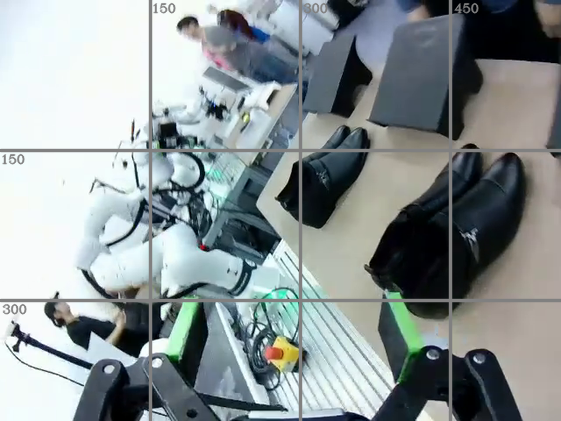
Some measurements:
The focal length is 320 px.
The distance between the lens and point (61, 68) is 9 feet.
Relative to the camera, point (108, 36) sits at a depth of 9 feet.
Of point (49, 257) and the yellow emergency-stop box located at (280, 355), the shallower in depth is the yellow emergency-stop box located at (280, 355).
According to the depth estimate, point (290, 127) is 7 feet from the camera.
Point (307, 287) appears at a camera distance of 3 feet.
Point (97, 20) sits 9 feet from the camera.
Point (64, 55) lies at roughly 9 feet from the camera.
